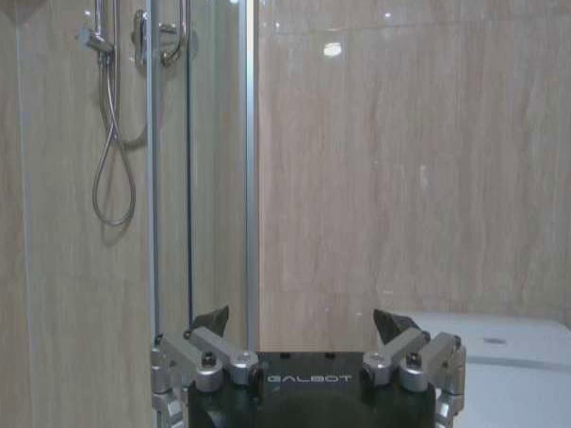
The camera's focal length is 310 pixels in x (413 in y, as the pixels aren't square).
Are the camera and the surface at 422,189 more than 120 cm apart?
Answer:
no
